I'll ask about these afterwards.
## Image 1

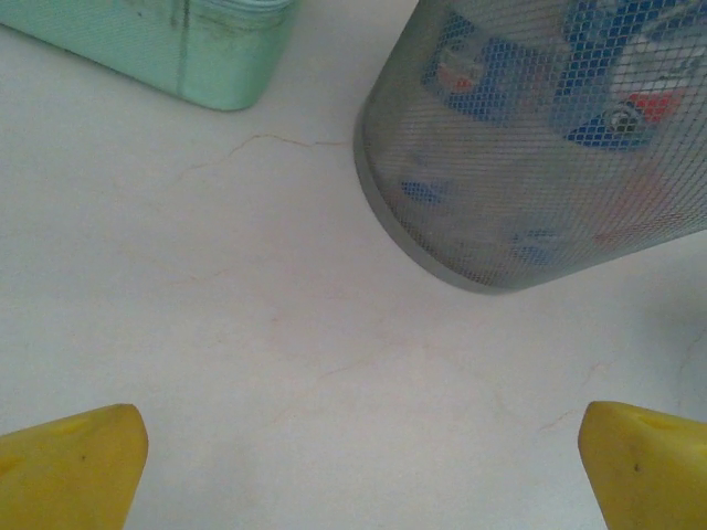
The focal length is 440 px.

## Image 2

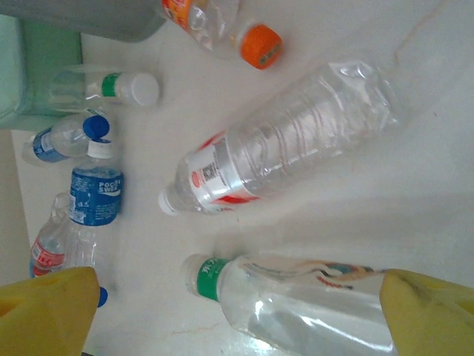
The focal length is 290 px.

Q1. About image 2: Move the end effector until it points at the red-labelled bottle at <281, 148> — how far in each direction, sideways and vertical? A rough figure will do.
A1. 3 cm to the right, 0 cm up

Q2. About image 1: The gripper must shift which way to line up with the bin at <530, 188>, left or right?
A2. right

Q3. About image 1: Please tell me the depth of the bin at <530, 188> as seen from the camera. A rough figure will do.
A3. 22 cm

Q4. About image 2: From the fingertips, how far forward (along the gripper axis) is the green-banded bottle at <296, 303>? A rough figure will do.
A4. 7 cm

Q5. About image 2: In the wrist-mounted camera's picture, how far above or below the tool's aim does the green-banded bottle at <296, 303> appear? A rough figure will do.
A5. 9 cm down

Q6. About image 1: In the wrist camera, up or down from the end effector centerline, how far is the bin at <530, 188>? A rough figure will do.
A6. 1 cm up

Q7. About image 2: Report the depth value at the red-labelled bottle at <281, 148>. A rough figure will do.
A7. 19 cm

